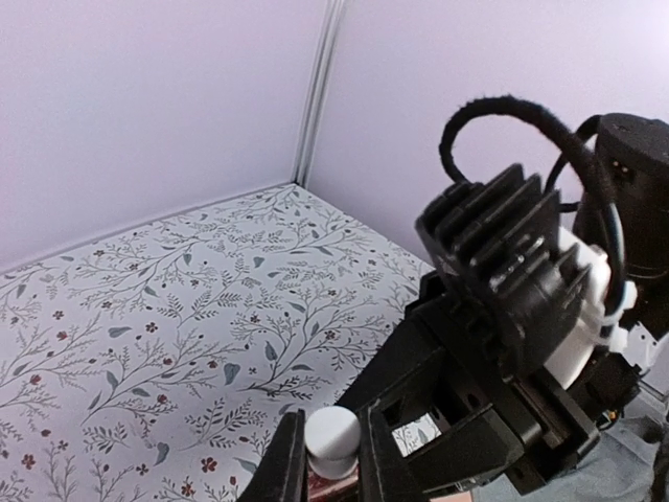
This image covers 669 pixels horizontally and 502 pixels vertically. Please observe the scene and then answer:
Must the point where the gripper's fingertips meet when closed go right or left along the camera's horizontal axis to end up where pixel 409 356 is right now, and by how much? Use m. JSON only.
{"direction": "right", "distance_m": 0.028}

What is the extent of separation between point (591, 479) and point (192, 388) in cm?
49.4

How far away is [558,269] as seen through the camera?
64 millimetres

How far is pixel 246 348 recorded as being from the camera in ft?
1.419

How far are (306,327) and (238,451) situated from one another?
20.5 centimetres

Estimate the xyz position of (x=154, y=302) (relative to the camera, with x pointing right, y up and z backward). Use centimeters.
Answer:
(-24.7, -7.9, -45.2)

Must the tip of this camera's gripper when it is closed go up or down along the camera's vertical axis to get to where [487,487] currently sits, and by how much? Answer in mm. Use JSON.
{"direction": "down", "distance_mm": 194}

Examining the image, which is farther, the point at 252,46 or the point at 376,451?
the point at 252,46

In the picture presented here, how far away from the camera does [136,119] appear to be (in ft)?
1.671

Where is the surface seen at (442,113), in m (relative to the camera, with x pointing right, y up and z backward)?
(0.215, 0.256, -0.635)

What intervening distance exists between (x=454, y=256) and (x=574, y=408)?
88 millimetres

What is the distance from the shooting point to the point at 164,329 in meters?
0.421

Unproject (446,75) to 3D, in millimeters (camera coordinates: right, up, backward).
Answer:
(220, 324, -603)

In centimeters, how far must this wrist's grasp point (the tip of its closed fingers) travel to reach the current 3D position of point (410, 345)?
4.7

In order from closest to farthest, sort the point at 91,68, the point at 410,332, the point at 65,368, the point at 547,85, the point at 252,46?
1. the point at 410,332
2. the point at 65,368
3. the point at 91,68
4. the point at 547,85
5. the point at 252,46

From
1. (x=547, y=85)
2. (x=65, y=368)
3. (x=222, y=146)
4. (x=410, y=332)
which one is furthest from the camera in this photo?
(x=222, y=146)

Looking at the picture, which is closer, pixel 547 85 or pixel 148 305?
pixel 148 305

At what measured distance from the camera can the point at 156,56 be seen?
0.476 m

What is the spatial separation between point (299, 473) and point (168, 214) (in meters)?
0.662

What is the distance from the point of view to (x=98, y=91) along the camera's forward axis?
433 mm

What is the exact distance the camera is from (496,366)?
11.4cm

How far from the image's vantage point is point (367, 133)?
2.479 ft

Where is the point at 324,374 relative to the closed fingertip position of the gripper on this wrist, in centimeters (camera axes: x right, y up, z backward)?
(-0.9, -10.9, -33.2)

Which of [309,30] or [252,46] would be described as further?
[309,30]

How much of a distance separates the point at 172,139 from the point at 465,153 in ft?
1.785

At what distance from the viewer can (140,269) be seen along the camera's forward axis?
0.500 m

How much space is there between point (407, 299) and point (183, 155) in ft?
1.590
